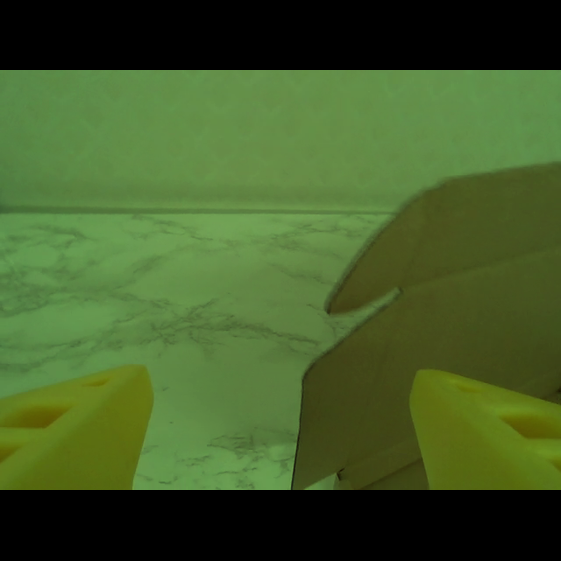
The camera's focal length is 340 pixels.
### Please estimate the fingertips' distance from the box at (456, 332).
roughly 12.9 centimetres

